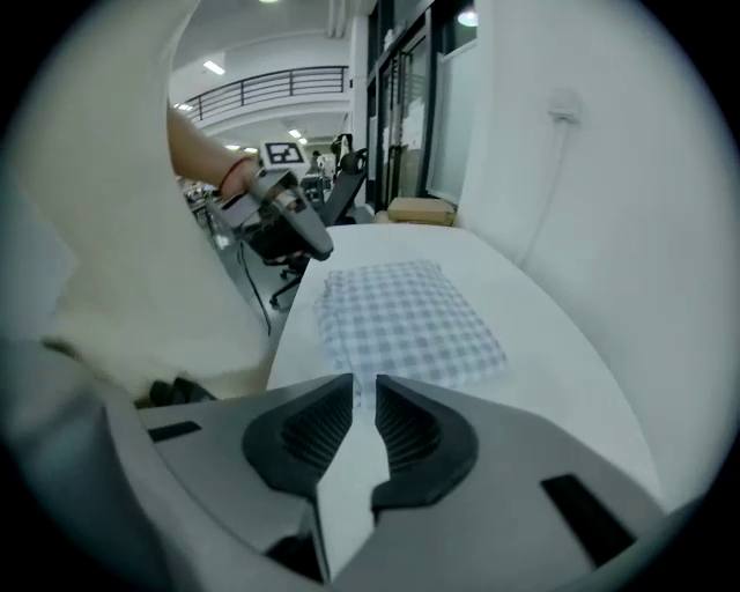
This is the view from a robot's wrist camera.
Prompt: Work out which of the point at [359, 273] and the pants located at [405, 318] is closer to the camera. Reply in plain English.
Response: Out of the point at [359, 273] and the pants located at [405, 318], closest to the camera is the pants located at [405, 318].

